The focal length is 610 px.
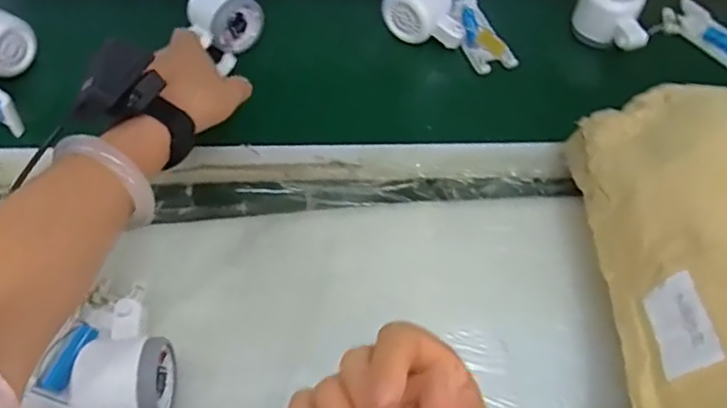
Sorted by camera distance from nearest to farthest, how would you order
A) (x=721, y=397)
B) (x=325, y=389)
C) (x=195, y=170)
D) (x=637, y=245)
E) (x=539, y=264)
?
(x=325, y=389) → (x=721, y=397) → (x=637, y=245) → (x=539, y=264) → (x=195, y=170)

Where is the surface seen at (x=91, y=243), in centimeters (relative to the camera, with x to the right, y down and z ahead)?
(-15.9, 2.3, 35.0)

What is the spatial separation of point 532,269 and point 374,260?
0.123m

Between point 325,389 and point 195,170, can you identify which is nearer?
point 325,389

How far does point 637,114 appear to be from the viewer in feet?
1.541

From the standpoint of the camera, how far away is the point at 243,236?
1.623 feet

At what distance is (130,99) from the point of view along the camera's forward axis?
39.4cm

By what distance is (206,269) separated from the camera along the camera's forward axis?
0.477 metres

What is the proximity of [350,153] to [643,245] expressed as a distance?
25.2 cm

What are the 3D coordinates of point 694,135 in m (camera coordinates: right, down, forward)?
(0.229, -0.047, 0.426)

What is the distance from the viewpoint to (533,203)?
0.508 meters

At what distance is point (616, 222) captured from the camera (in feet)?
1.455

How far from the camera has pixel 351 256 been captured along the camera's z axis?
1.610 feet

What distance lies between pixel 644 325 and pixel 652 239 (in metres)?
0.057

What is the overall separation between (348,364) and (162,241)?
25.7cm

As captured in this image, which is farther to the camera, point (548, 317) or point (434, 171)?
point (434, 171)

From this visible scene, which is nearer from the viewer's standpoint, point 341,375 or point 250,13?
point 341,375

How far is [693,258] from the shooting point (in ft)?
1.232

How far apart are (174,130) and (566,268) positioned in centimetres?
30.8

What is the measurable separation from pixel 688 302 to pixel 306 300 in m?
0.267

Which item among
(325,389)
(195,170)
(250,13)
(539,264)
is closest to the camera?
(325,389)

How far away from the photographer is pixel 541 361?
0.433 meters

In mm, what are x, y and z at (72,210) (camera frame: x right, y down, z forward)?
(-165, 4, 338)
